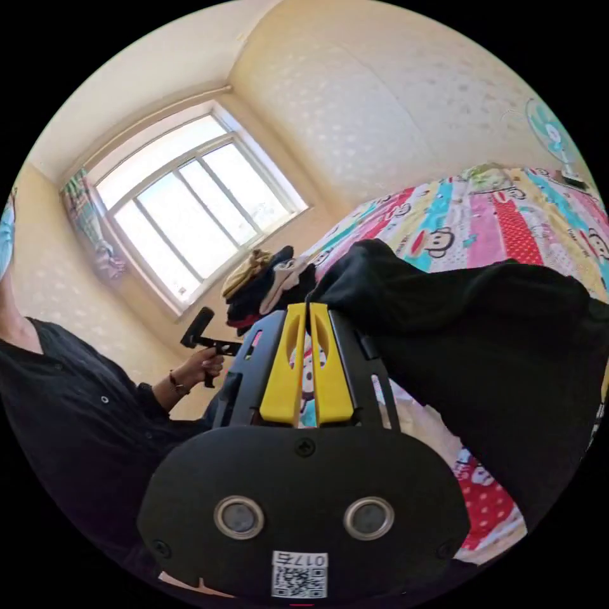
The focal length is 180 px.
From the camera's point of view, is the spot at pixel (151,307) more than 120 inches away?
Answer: no
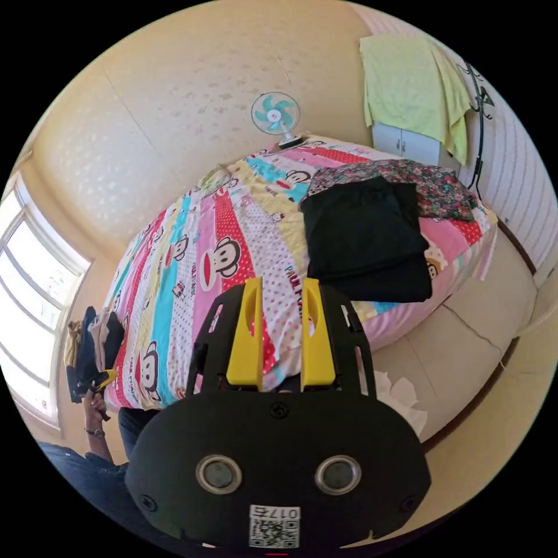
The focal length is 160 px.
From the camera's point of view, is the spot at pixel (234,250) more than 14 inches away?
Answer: yes
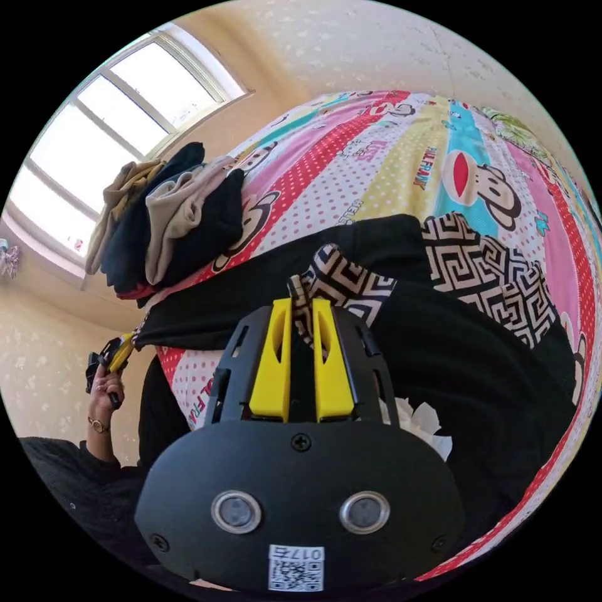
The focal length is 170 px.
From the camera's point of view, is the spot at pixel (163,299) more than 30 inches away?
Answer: no
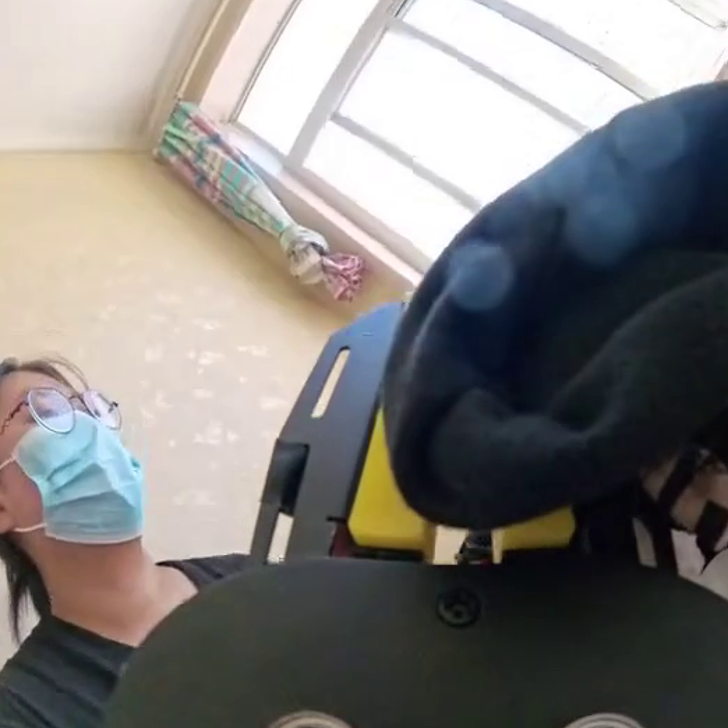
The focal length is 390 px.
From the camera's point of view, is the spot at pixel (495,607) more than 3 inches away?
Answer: no
